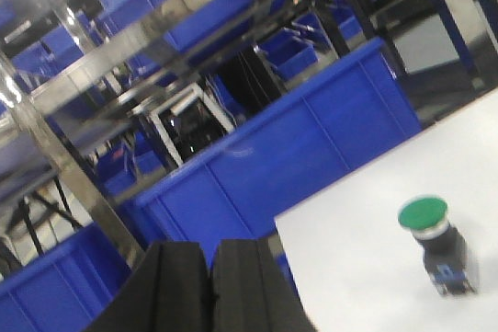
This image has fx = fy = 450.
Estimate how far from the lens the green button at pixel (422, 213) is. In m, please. I'd say 0.358 m.
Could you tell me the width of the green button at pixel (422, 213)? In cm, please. Probably around 3.6 cm.
